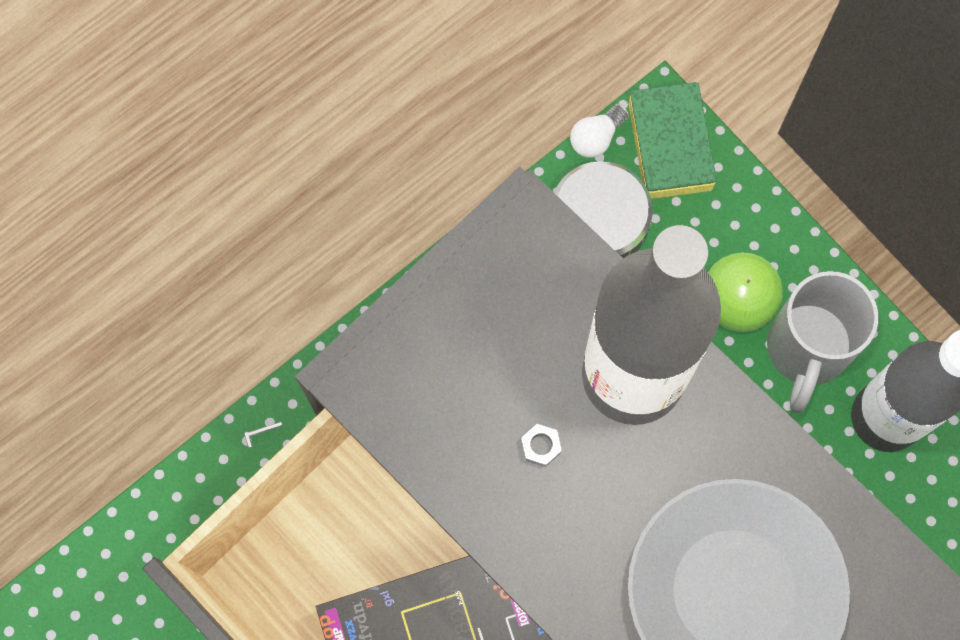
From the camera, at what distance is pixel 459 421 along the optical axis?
1148mm

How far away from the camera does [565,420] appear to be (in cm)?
114.7

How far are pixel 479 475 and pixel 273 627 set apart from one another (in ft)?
0.784

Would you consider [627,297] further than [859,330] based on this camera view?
No

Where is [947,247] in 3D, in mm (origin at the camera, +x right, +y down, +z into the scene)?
(569, -88, 1924)

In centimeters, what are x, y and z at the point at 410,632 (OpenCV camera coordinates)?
(-5.3, 23.9, 121.1)

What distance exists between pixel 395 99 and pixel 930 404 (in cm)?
113.6

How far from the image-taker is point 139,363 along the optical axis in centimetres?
204.5

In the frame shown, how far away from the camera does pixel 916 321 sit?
6.725 feet

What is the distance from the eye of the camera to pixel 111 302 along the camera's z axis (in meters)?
2.066

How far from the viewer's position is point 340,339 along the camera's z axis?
3.818ft

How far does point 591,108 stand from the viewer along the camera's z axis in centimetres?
212.9

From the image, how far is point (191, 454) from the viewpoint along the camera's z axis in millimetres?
1306

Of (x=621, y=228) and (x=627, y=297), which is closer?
(x=627, y=297)

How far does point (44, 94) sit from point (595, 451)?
127.0 centimetres

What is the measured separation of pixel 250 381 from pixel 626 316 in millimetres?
1159

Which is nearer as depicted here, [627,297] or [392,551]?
[627,297]
